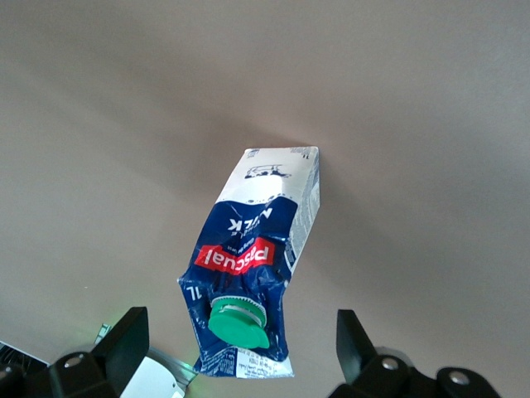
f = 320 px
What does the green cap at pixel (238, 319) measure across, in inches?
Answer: 1.1 inches.
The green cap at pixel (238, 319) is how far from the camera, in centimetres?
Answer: 16.1 centimetres.
